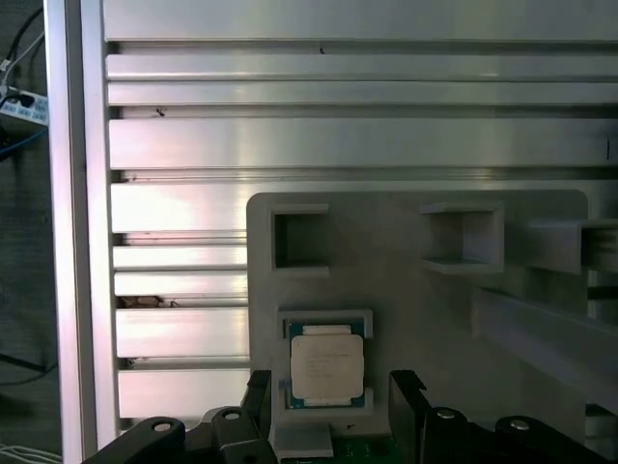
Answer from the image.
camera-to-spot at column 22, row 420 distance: 1074 mm.
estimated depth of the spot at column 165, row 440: 96 mm.
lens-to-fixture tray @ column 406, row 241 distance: 238 mm.
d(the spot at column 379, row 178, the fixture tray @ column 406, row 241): 43 mm.
